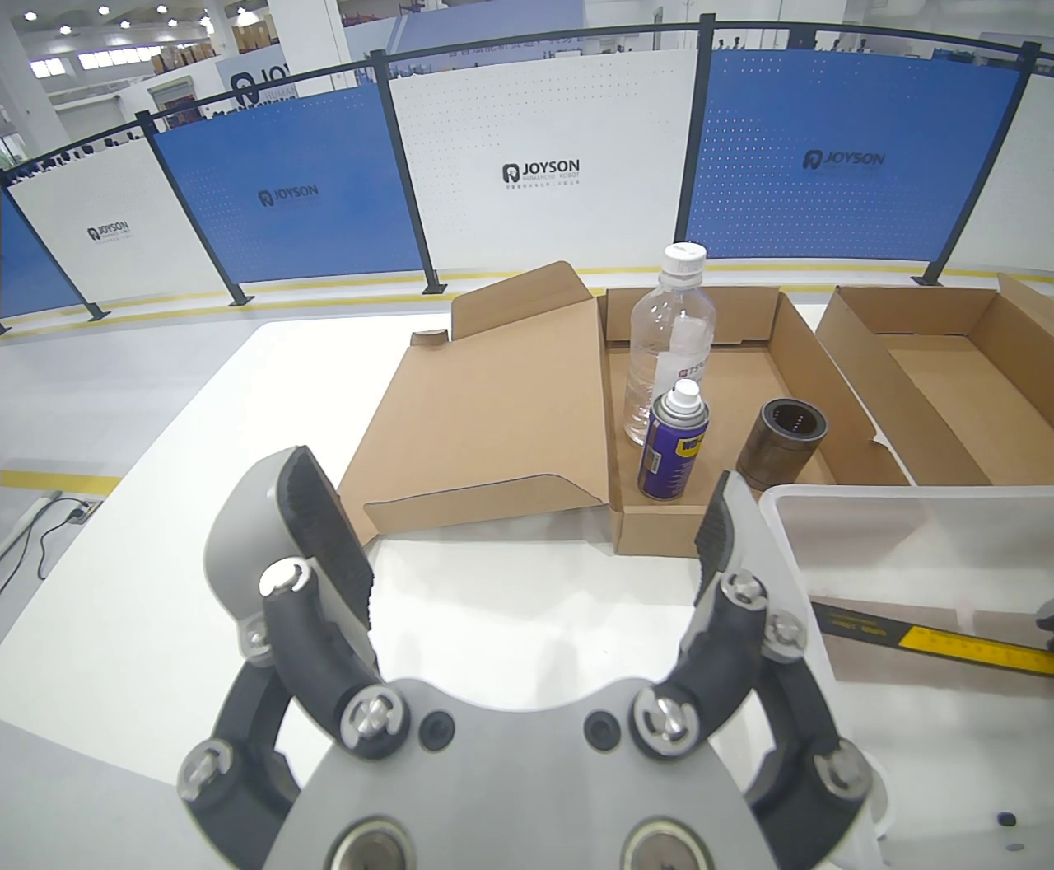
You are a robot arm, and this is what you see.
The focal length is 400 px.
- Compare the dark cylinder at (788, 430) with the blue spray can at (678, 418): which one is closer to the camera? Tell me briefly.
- The blue spray can is in front.
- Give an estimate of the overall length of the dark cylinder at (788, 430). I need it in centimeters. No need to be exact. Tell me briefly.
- It measures roughly 8 centimeters.
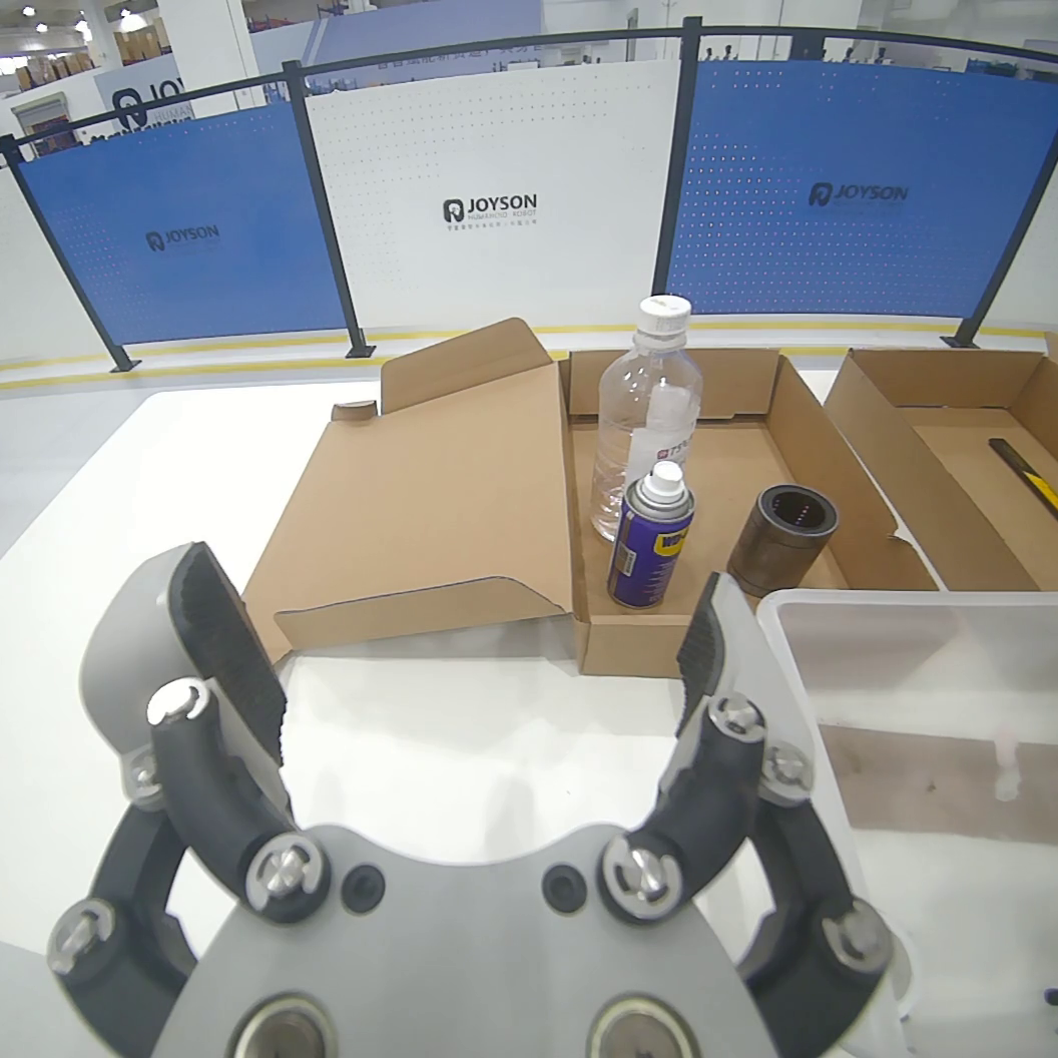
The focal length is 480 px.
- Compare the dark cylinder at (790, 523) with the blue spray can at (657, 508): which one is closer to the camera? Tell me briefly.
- The blue spray can is in front.
